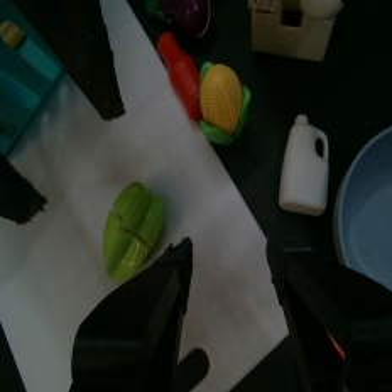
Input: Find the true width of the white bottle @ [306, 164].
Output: 0.039 m
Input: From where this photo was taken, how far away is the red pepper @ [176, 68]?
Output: 0.262 m
